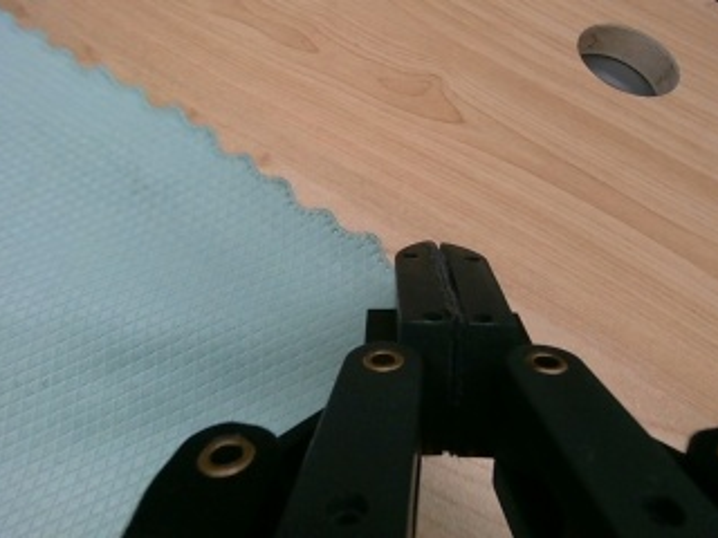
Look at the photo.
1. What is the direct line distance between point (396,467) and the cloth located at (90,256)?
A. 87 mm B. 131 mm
B
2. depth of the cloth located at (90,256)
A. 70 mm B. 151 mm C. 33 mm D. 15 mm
B
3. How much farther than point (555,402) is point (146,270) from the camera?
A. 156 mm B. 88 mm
B
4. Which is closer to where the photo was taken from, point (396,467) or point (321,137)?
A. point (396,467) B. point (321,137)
A
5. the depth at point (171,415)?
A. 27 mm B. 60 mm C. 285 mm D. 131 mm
D
